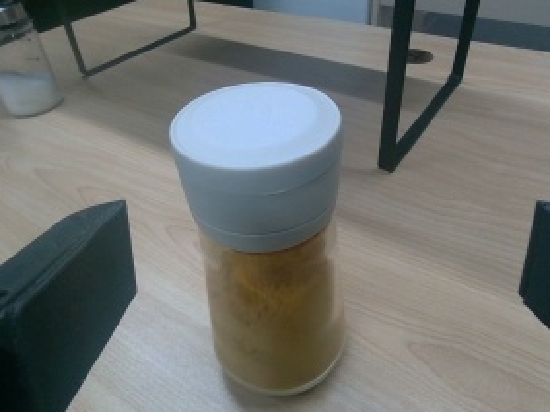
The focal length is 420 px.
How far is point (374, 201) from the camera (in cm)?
37.5
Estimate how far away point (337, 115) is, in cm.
16.4
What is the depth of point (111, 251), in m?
0.084
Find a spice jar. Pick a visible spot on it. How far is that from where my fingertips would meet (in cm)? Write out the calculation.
Where the fingertips would meet: at (321, 220), depth ≈ 11.2 cm
Spice jar: at (257, 133), depth ≈ 16.1 cm
Ahead = object depth - fingertip depth = 16.1 - 11.2 = 4.9 cm
Right of the fingertips ≈ -2.0 cm
Down from the fingertips ≈ -3.0 cm
Distance = √(ahead² + right² + down²) = √(4.9² + (-2.0)² + (-3.0)²) = 6.1 cm
